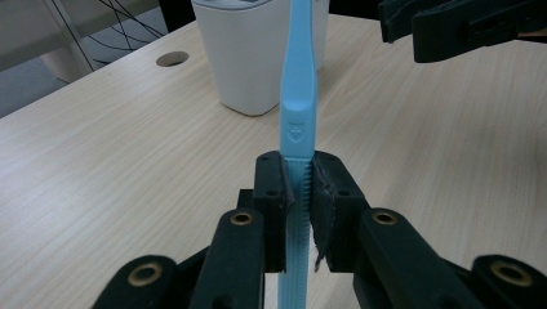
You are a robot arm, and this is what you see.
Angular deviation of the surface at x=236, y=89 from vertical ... 1 degree
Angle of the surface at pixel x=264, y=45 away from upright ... 4 degrees
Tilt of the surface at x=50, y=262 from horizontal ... 0 degrees
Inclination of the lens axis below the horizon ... 45 degrees
